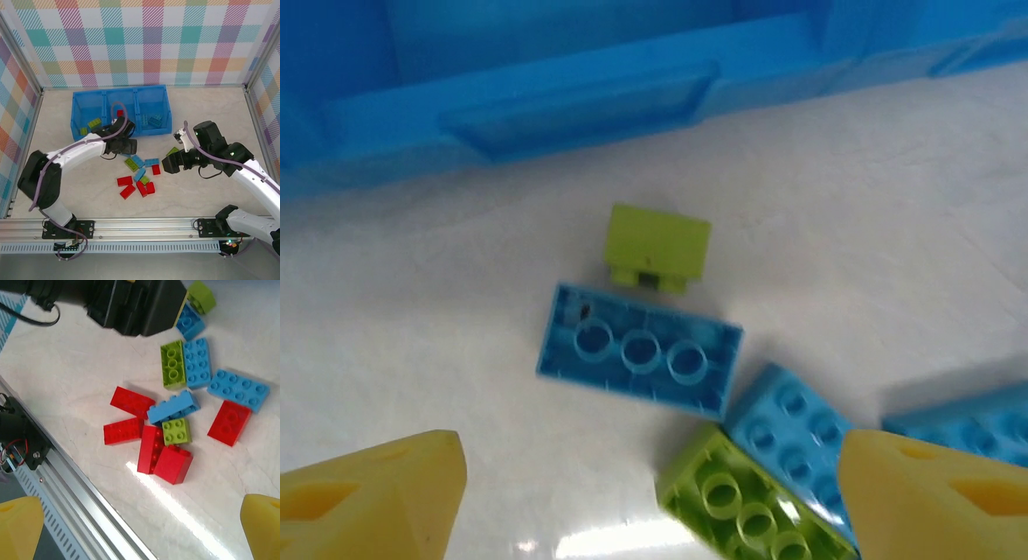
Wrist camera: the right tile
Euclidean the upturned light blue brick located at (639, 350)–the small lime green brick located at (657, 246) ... 3.6 centimeters
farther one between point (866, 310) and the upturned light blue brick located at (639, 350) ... point (866, 310)
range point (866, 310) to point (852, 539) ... 8.3 centimeters
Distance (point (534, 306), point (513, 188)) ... 4.5 centimeters
